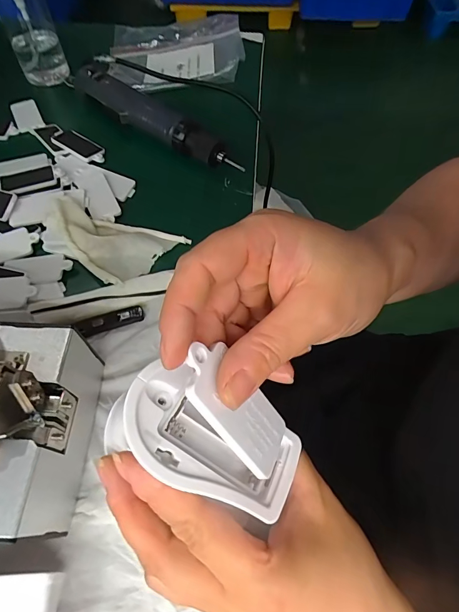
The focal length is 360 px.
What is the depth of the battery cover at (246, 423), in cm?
16.5
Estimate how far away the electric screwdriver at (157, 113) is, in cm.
45.2
